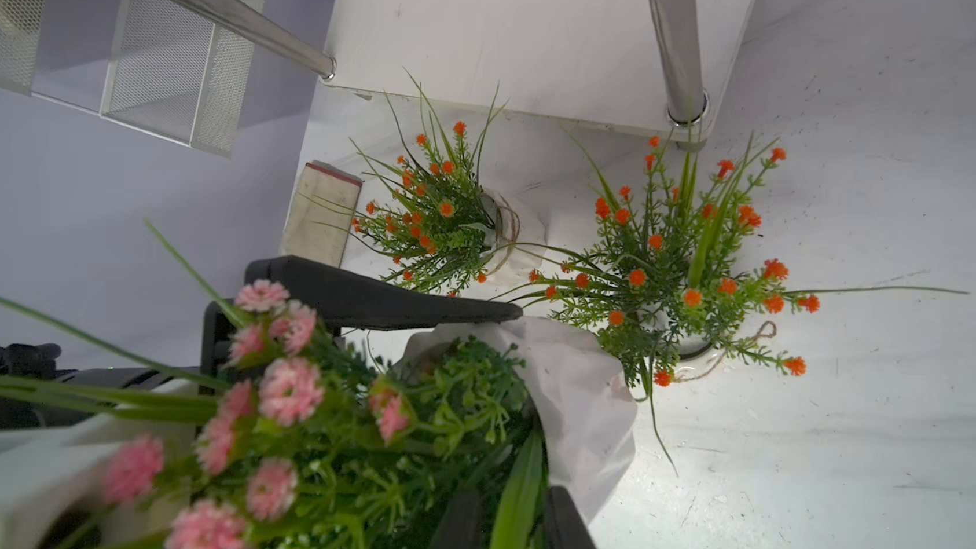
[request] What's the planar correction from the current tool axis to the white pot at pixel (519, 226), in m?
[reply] It's 0.009 m right and 0.029 m down.
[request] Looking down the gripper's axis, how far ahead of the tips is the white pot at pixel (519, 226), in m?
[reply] 0.292 m ahead.
